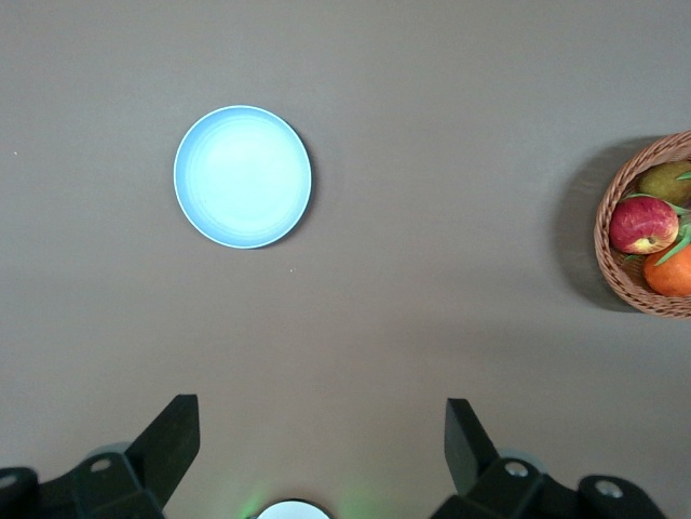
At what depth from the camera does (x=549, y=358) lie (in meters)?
0.635

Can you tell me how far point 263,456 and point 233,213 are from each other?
39.8 centimetres

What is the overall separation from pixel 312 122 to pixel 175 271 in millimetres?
307

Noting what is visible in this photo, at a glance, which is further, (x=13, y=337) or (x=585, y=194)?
(x=13, y=337)

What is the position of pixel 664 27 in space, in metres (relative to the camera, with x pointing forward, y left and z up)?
(0.555, -0.420, 0.315)

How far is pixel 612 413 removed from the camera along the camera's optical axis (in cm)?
64.3

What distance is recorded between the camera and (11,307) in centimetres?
66.7

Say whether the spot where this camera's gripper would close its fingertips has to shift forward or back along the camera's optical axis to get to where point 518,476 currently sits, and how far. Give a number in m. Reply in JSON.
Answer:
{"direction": "back", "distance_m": 0.063}

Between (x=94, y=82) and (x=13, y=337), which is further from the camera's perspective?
(x=13, y=337)

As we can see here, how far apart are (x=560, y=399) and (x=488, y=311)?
18.2cm

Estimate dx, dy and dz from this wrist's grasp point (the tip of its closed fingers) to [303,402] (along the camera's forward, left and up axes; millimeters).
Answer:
(502, 61, -159)

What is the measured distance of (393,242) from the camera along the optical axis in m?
0.619

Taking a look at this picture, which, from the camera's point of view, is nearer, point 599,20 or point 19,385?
point 599,20

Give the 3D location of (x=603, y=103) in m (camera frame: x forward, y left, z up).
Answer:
(0.574, -0.351, 0.222)

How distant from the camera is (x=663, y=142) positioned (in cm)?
51.8

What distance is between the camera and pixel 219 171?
61.3 cm

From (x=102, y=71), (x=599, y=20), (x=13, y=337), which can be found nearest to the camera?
(x=599, y=20)

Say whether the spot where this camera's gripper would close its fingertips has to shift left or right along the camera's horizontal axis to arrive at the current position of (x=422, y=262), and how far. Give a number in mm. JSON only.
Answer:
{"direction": "right", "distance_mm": 120}

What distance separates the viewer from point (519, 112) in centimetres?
58.2

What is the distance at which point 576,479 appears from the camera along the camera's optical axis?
0.662 metres

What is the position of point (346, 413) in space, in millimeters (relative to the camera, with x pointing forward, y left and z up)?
(666, 5, -238)

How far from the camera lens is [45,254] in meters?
0.651

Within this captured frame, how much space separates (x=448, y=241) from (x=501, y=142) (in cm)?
15.8

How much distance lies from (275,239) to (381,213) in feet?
0.518

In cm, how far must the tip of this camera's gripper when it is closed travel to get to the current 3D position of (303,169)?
47.4

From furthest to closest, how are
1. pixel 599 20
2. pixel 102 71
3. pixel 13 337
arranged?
pixel 13 337
pixel 102 71
pixel 599 20

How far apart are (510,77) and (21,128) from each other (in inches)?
28.25
